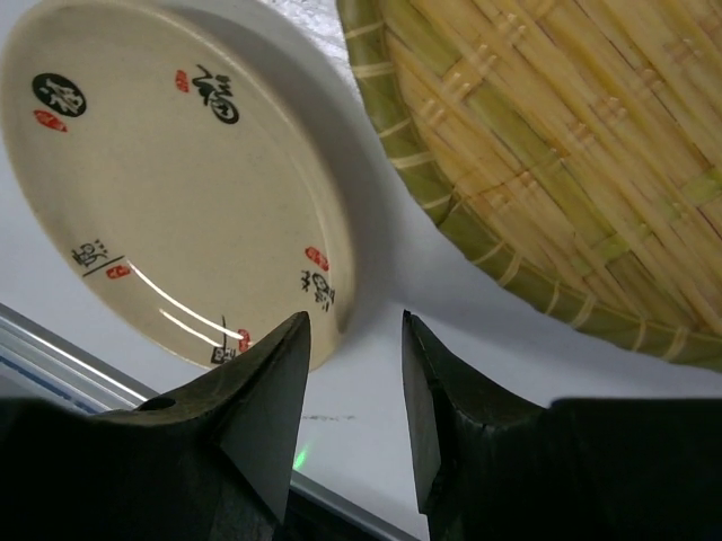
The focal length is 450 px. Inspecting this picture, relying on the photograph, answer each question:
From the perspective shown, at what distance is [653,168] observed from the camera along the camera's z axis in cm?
9.8

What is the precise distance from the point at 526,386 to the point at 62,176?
0.671 feet

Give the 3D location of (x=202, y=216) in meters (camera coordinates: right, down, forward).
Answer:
(-0.066, -0.020, 0.175)

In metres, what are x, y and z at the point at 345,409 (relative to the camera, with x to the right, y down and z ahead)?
(-0.012, 0.069, 0.216)

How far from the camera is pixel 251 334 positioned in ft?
0.656

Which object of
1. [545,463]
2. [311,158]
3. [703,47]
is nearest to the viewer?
[545,463]

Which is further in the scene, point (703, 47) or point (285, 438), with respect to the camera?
point (285, 438)

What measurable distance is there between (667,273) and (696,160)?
0.087 feet

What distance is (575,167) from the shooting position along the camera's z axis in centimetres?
10.3

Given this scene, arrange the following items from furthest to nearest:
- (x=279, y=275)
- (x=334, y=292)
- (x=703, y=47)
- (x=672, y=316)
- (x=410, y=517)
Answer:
(x=410, y=517)
(x=279, y=275)
(x=334, y=292)
(x=672, y=316)
(x=703, y=47)

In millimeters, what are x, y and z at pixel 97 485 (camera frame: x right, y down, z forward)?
(-26, 21, 41)

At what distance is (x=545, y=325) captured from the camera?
14.4 centimetres

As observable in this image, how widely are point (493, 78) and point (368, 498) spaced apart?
0.243 meters

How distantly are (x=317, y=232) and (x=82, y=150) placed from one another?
0.103 m

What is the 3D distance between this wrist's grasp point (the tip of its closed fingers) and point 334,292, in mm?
15

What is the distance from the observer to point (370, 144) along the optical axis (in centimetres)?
13.2

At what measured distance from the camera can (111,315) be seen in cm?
25.4

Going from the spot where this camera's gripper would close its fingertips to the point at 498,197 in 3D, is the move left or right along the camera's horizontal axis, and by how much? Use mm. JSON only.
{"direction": "right", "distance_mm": 37}

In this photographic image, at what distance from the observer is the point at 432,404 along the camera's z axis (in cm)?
7.6

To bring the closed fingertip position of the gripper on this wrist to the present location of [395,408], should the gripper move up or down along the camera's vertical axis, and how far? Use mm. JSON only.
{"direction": "down", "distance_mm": 45}

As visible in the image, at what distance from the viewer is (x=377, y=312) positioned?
171 mm

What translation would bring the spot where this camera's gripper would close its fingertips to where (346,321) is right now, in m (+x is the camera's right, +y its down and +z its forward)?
(-0.003, 0.001, 0.011)

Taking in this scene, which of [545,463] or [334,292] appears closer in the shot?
[545,463]

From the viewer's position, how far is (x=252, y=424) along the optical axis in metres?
0.080

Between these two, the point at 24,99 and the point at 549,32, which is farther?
the point at 24,99

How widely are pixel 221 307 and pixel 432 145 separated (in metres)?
0.135

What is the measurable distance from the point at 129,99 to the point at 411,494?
227mm
